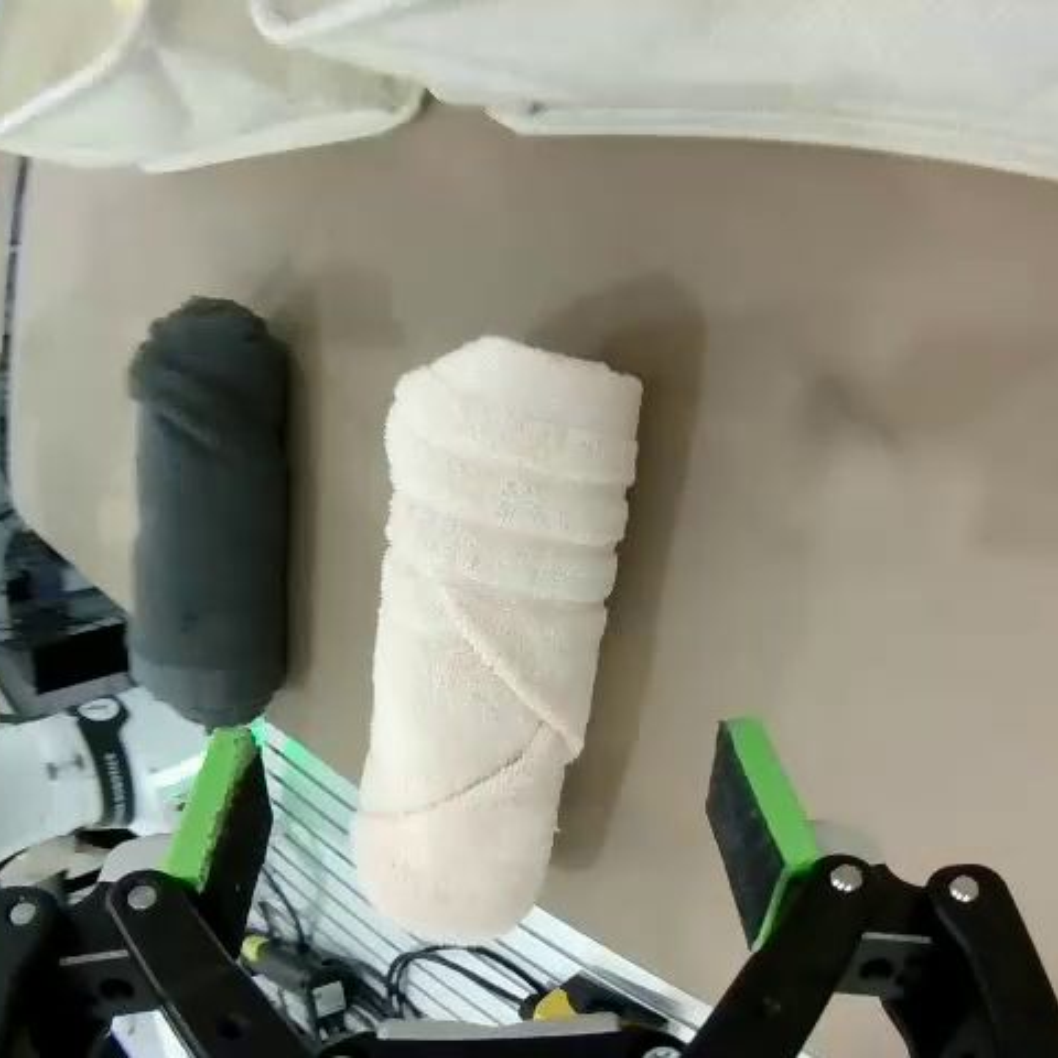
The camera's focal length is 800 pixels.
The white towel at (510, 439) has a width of 7.2 cm.
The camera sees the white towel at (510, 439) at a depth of 22.5 cm.
